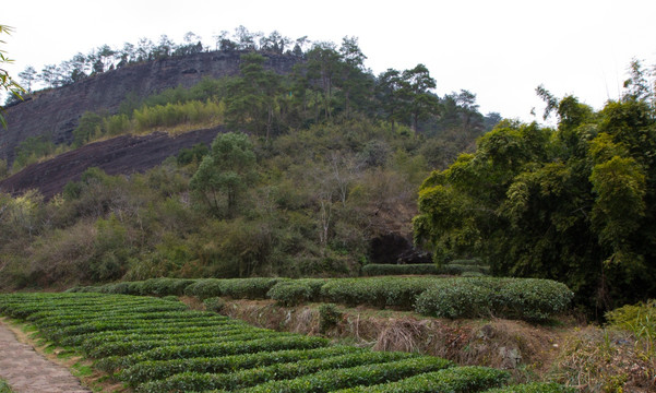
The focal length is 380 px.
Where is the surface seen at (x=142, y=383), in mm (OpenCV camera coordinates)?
(-3106, 3133, 6414)

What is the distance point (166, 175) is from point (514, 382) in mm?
39066

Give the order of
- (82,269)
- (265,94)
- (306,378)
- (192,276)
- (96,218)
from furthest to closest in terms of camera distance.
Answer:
(265,94) > (96,218) > (82,269) > (192,276) > (306,378)

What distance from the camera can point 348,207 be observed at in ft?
88.1

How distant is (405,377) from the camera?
6.48 meters

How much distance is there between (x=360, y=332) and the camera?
33.7 feet

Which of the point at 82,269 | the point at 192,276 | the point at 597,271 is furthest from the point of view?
the point at 82,269

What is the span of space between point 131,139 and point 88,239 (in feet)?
106

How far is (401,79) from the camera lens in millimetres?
50125

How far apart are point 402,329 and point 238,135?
25.5 m

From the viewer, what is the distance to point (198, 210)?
2916cm

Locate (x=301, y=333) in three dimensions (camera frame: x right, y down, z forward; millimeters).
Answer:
(-803, 4200, 11750)

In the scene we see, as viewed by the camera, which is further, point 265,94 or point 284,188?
point 265,94

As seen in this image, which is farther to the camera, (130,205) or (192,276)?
(130,205)

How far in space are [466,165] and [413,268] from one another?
1141cm

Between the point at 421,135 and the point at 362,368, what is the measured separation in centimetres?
4207

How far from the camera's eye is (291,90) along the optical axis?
1886 inches

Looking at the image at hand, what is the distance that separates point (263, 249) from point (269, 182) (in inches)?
385

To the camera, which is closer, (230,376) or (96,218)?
(230,376)

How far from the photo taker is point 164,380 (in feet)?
20.3

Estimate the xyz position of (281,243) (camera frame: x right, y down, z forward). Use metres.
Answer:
(-2.93, 2.96, 23.89)

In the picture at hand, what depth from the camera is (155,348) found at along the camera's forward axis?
306 inches

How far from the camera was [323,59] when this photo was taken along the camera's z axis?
5041cm
